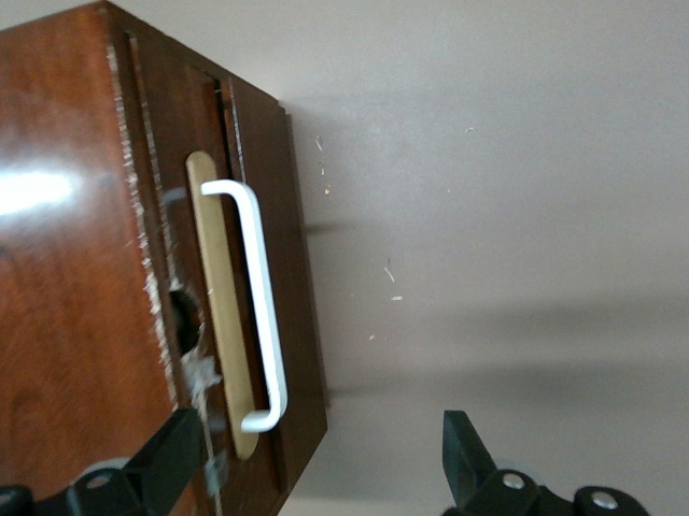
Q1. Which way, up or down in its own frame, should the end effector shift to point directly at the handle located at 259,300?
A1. Shift up.

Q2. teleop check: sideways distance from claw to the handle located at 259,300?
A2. About 4.5 cm to the left, I think.

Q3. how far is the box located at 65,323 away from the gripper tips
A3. Around 17.1 cm, I'd say.

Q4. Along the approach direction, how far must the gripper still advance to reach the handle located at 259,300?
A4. Estimated 10.0 cm.

